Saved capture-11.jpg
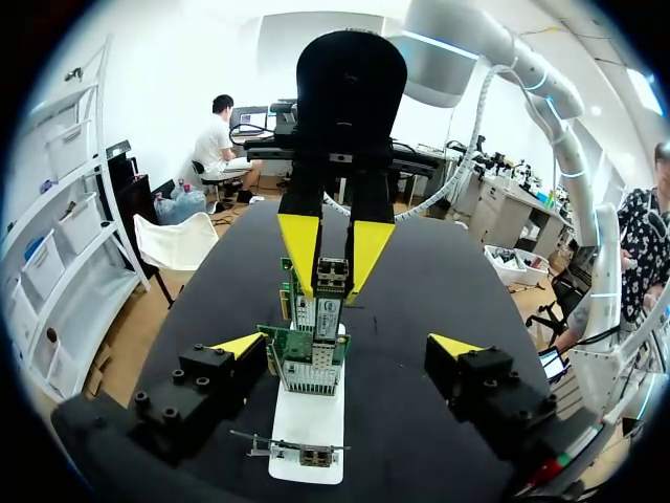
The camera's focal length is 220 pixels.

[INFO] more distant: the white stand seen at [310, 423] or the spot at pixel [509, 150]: the spot at pixel [509, 150]
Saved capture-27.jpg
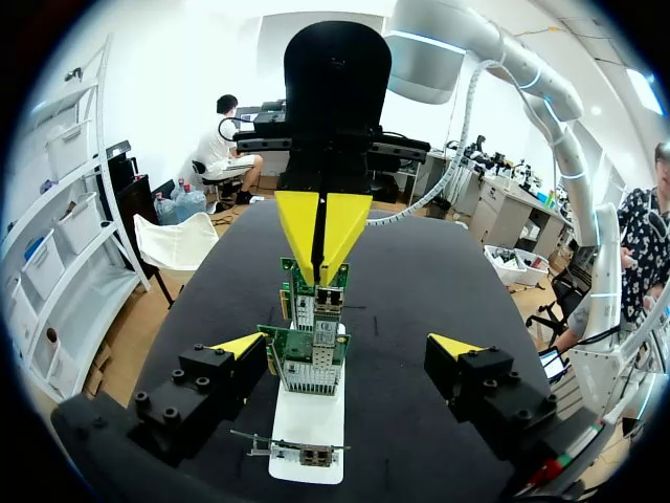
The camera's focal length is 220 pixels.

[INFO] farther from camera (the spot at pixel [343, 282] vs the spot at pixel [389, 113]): the spot at pixel [389, 113]
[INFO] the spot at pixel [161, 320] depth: 96.8 cm
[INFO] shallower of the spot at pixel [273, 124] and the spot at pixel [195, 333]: the spot at pixel [273, 124]
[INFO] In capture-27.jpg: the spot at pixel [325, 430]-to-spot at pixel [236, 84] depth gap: 189.1 cm
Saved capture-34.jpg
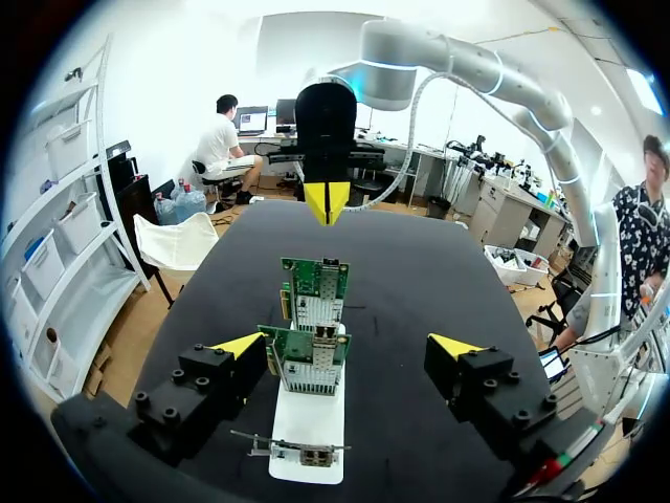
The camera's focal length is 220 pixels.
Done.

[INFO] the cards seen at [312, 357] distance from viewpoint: 15.8 cm
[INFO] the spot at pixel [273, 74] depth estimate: 203.6 cm
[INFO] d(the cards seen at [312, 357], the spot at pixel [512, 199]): 197.3 cm
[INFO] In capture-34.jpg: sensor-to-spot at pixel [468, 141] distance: 230.5 cm
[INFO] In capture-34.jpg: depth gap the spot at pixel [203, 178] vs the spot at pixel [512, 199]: 31.4 cm
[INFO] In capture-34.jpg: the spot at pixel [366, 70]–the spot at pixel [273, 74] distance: 290.4 cm
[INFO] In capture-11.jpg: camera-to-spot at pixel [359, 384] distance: 25.1 cm
